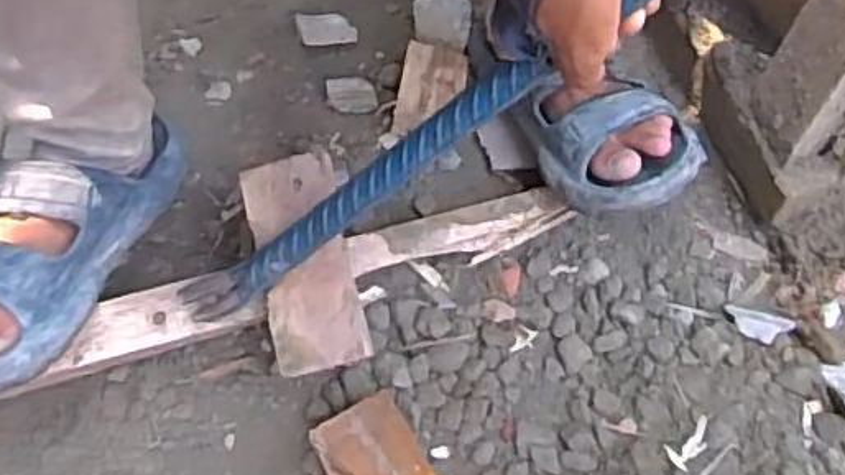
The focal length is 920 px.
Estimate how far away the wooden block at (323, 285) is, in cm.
63.9
